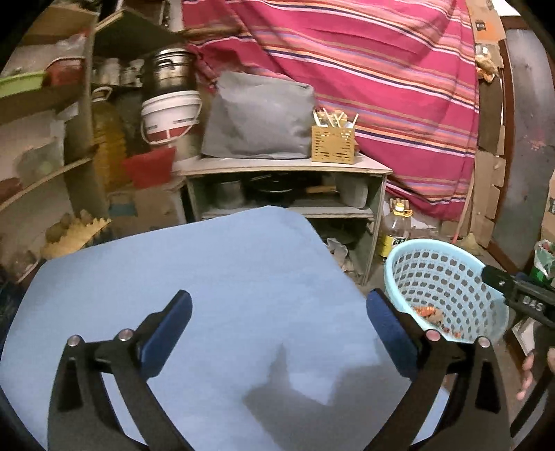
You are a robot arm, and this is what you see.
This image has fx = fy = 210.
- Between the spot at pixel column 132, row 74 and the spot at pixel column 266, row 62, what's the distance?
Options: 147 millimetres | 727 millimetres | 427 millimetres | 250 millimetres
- 727 millimetres
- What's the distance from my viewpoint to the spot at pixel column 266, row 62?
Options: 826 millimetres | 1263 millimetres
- 826 millimetres
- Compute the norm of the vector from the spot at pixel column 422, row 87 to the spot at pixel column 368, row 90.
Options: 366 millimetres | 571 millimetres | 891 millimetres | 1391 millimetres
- 366 millimetres
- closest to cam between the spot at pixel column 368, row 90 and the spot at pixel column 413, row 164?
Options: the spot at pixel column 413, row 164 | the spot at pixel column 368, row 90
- the spot at pixel column 368, row 90
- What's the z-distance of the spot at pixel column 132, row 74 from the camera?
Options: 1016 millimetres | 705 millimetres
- 705 millimetres
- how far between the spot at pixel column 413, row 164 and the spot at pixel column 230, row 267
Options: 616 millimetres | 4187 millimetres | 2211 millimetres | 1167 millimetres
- 1167 millimetres
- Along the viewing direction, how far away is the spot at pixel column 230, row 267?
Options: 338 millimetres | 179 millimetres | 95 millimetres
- 338 millimetres
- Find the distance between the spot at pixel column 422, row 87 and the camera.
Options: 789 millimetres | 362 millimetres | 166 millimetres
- 789 millimetres
